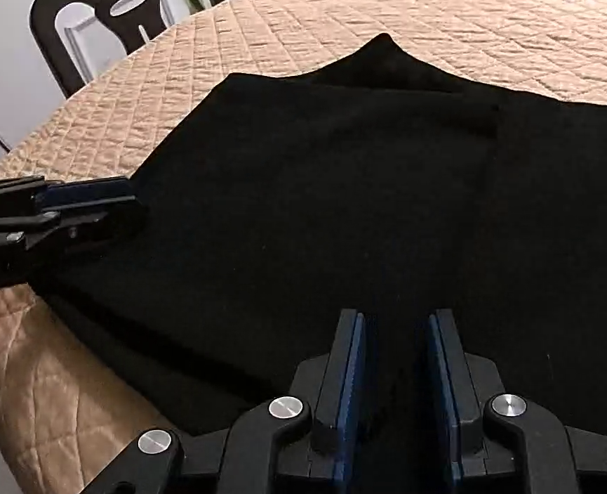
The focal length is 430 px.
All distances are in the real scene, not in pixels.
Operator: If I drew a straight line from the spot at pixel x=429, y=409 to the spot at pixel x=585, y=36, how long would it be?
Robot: 30.4 centimetres
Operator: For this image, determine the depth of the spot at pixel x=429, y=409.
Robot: 10.5 centimetres
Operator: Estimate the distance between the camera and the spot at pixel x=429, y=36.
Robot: 30.2 centimetres
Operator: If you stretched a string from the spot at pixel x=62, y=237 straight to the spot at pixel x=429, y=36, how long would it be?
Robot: 29.2 centimetres
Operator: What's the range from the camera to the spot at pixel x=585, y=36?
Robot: 24.8 centimetres
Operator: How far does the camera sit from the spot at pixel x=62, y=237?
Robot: 17.6 centimetres
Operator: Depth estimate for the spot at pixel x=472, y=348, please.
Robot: 11.2 centimetres
